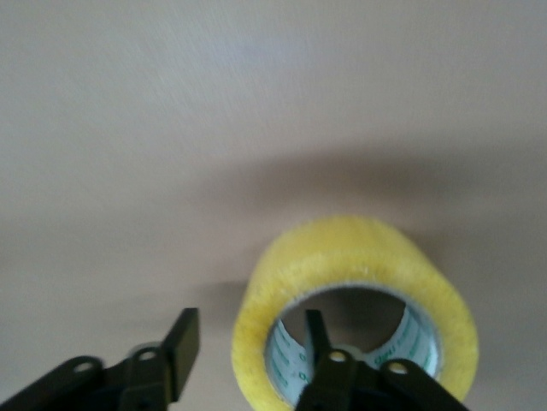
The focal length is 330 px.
The tape seen at (331, 253) sits 60 millimetres from the gripper's fingertips.
